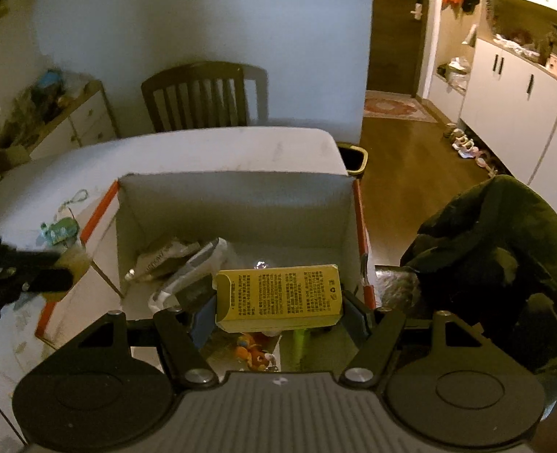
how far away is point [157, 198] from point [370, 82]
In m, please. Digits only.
2.834
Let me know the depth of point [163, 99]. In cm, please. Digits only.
103.6
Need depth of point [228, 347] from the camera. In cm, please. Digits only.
24.8
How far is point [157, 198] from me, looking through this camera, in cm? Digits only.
30.3
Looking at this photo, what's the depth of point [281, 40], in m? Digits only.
0.952
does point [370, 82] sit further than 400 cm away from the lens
Nope
